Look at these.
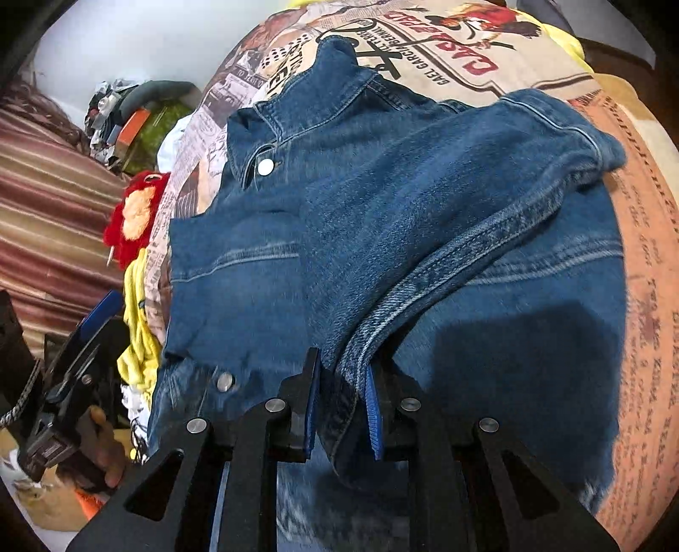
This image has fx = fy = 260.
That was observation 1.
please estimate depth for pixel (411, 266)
10.5 centimetres
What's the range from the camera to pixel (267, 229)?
21.9 centimetres
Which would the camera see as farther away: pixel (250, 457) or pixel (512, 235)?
pixel (512, 235)
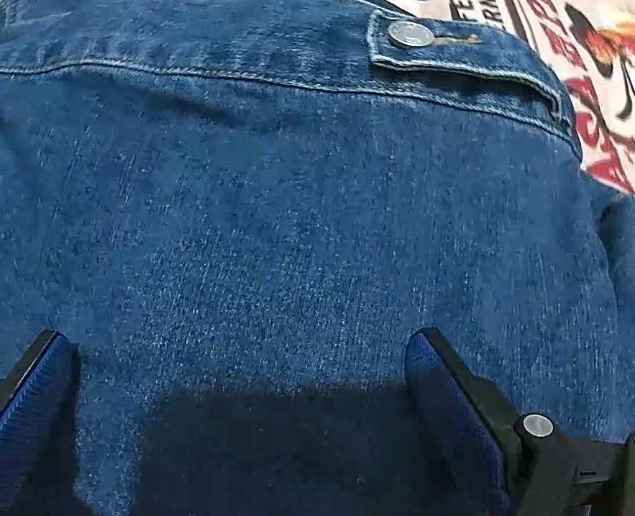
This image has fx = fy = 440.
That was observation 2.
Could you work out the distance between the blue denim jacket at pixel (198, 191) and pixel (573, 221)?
12.0 centimetres
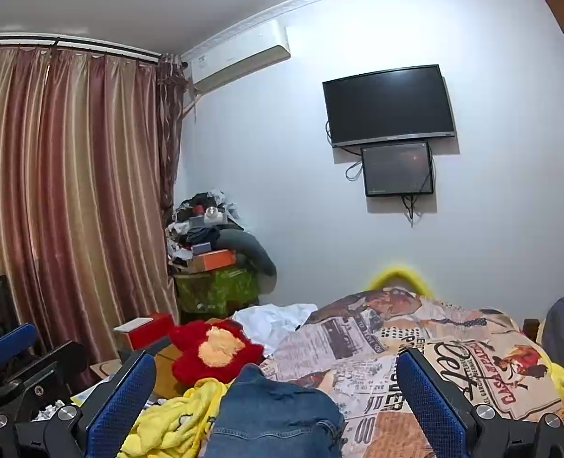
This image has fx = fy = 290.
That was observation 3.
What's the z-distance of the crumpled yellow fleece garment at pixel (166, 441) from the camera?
41.2 centimetres
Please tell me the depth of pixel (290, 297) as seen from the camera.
201.6 centimetres
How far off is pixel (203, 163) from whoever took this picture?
229.5 centimetres
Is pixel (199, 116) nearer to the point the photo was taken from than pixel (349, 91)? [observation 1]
nope
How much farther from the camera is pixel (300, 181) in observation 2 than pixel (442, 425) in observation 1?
6.1 centimetres
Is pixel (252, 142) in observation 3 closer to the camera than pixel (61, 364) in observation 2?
nope
